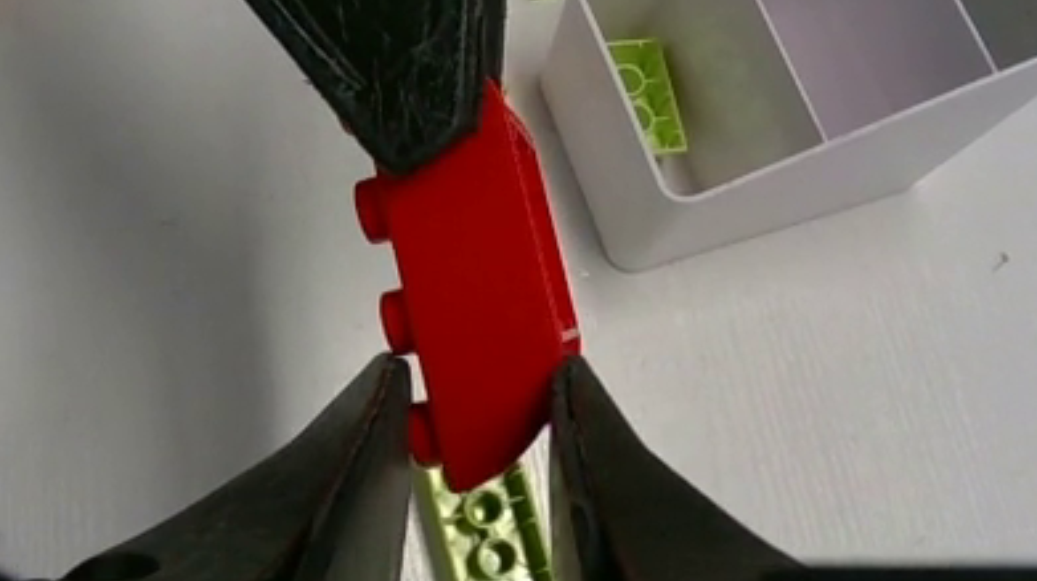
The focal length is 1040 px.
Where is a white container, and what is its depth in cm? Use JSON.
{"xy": [863, 9], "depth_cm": 36.1}
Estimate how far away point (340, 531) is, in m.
0.092
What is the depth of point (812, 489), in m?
0.380
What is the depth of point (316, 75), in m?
0.131
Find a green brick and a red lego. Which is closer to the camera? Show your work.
Green brick: at (640, 62), depth ≈ 40.7 cm
Red lego: at (486, 317), depth ≈ 13.5 cm
Comparison: 13.5 < 40.7
Closer: red lego
